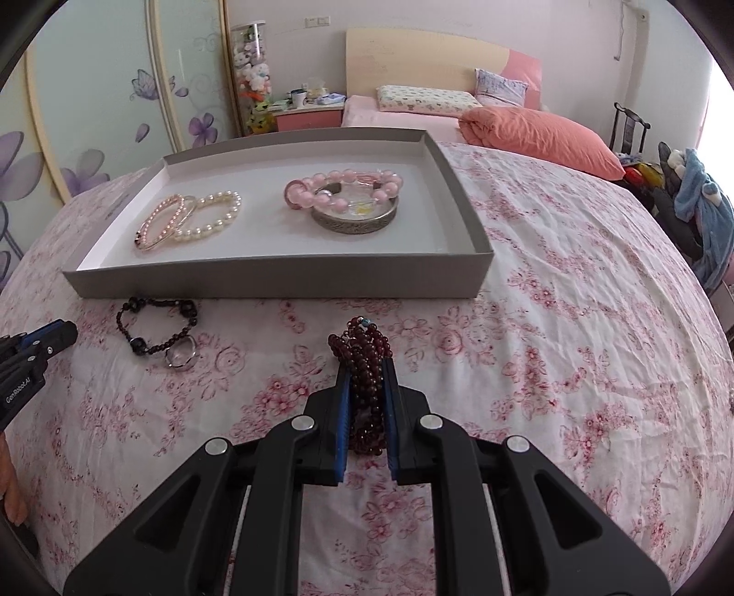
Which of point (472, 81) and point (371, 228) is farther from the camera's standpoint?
point (472, 81)

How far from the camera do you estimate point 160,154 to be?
1045 millimetres

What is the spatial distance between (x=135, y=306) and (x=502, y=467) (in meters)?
0.220

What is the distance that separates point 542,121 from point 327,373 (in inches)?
50.16

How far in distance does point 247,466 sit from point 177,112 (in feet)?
5.856

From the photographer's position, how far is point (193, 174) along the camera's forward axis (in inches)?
10.82

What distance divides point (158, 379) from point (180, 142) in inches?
65.44

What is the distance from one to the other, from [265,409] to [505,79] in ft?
7.680

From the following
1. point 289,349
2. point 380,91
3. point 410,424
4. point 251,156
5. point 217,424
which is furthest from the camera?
point 380,91

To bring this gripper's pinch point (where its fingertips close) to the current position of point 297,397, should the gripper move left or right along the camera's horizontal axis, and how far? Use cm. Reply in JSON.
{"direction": "left", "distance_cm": 3.3}

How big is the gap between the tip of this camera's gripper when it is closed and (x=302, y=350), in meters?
0.036

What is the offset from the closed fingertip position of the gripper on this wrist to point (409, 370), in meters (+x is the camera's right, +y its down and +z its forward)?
(0.019, -0.002, 0.002)

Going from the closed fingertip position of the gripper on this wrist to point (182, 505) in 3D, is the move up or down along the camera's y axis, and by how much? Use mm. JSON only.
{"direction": "down", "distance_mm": 16}

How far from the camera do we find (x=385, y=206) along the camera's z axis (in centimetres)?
19.7

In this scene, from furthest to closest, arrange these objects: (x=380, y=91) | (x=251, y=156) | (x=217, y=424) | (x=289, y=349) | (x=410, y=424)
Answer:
(x=380, y=91) > (x=251, y=156) > (x=289, y=349) > (x=217, y=424) > (x=410, y=424)

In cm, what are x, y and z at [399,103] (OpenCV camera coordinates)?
(19.6, -114.5, 137.4)

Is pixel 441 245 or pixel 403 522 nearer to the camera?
pixel 403 522

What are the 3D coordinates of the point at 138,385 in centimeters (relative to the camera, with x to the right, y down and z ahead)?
(-13.1, 5.1, 11.8)

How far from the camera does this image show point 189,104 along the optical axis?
1.138 meters

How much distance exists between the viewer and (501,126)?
82.6 centimetres

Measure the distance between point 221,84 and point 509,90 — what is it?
2082 mm

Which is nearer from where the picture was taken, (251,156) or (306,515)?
(306,515)

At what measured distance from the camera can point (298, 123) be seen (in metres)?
1.592

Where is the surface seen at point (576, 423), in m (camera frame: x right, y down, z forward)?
(0.109, 0.065, 0.106)

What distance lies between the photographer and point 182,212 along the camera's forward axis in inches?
8.37

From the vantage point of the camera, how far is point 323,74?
1577mm

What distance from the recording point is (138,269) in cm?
13.0
